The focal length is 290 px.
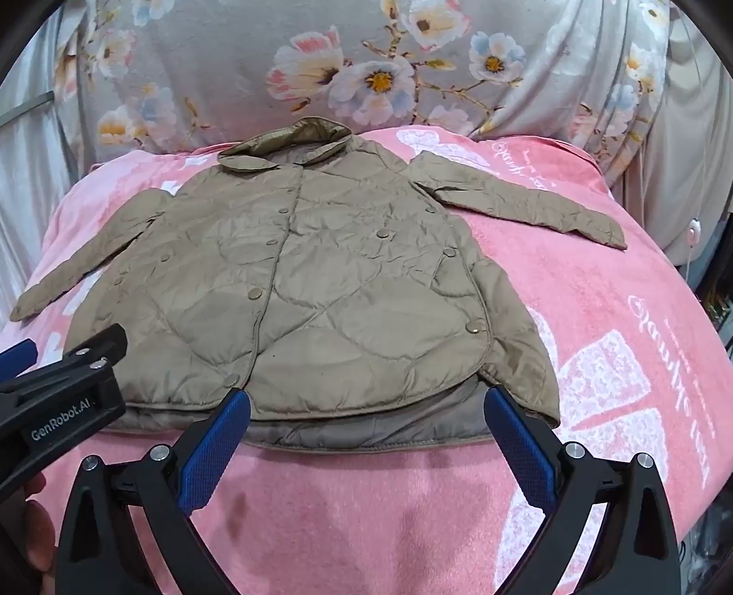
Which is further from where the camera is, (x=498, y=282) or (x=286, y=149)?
(x=286, y=149)

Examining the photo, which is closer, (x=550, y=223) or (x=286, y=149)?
(x=550, y=223)

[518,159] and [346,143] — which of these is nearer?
[346,143]

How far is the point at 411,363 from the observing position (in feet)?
0.65

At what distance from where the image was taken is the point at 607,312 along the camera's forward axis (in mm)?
266

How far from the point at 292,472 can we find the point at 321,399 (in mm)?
59

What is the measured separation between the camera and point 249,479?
16.0 centimetres

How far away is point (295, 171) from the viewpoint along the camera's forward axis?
1.550 ft

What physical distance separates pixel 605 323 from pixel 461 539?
0.28 meters

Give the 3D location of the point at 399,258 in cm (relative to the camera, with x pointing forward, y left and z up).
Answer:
(28.4, -3.2, 3.9)

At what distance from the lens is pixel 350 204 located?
1.231 feet

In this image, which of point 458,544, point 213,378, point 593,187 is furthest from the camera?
point 593,187

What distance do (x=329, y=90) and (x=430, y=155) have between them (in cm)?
30.7

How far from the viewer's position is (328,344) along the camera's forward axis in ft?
0.68

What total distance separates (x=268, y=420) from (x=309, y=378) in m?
0.04

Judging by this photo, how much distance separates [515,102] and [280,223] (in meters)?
0.71

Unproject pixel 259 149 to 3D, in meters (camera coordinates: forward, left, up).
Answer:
(0.502, 0.215, 0.299)

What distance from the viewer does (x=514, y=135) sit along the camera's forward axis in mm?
658

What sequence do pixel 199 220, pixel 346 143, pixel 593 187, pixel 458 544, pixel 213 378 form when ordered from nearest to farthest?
pixel 458 544 < pixel 213 378 < pixel 199 220 < pixel 346 143 < pixel 593 187

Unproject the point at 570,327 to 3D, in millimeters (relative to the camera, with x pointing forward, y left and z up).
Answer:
(253, -217, -29)

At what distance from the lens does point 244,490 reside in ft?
0.50

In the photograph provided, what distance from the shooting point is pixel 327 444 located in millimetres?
164

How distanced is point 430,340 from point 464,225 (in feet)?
0.61
